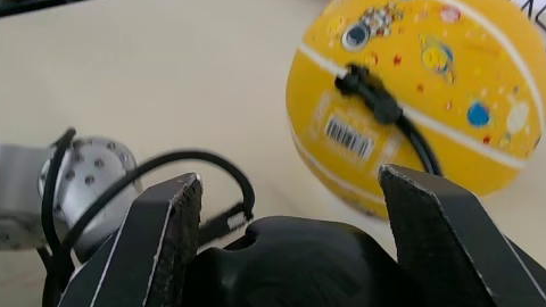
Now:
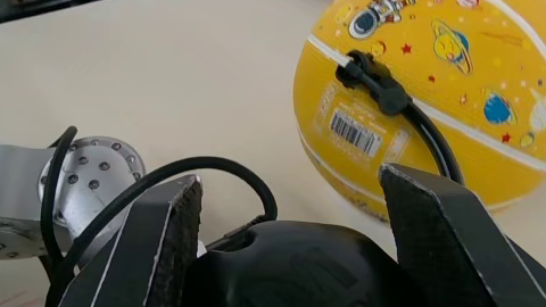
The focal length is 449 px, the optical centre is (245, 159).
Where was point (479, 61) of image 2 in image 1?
[462, 71]
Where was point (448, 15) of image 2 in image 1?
[434, 29]
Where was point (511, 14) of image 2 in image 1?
[489, 28]
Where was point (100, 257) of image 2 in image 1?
on the gripper
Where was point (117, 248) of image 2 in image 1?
on the gripper
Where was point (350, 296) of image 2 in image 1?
on the gripper
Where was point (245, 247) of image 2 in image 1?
on the gripper
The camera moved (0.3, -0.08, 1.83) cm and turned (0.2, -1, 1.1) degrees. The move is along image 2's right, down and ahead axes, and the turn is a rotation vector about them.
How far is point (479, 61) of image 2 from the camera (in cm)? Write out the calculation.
Same point in image 1: (462, 71)
Lens distortion: small
Without the rotation = (462, 71) rotated by (-0.2, 1, -1.1) degrees = (470, 68)
Parallax in x = 470 − 479 = -9 px, too small to triangulate
Depth ≈ 21.3 cm
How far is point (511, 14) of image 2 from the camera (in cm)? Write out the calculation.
Same point in image 1: (489, 28)
Lens distortion: small
Without the rotation = (489, 28) rotated by (-0.2, 1, -1.1) degrees = (496, 24)
Parallax in x = 496 − 511 = -15 px
Pixels from centre = 496 − 245 = 251 px
Depth = (focal length × move right − pixels from centre × move ahead) / parallax = (449 × 0.3 − 251 × 1.83) / (-15) = (134.7 − 459.33) / (-15) = -324.63 / (-15) = 21.6 cm
